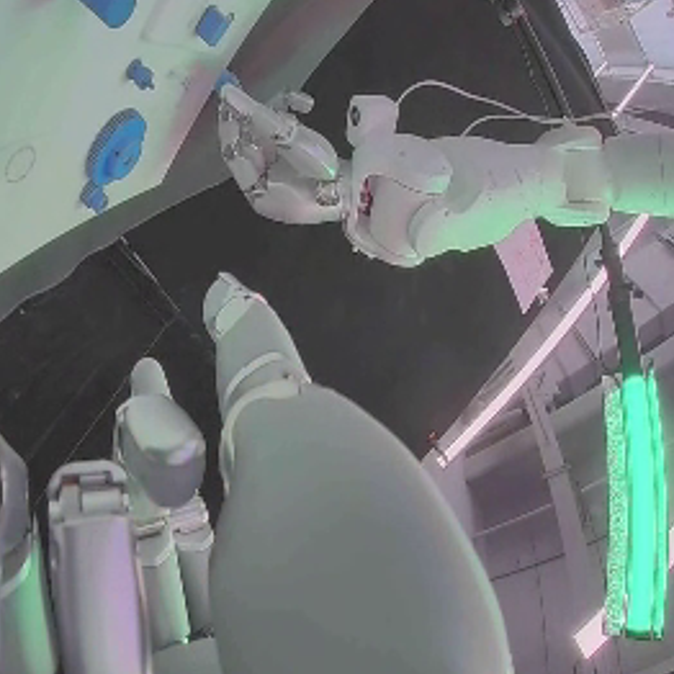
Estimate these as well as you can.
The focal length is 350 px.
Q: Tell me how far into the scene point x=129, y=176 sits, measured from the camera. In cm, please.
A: About 33.2 cm.
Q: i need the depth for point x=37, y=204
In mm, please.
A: About 201 mm.
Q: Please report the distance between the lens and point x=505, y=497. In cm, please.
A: About 274.1 cm.
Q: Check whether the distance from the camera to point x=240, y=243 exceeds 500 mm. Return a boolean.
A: True
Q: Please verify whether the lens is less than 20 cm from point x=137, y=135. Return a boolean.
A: False
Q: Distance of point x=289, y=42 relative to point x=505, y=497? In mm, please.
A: About 3058 mm.
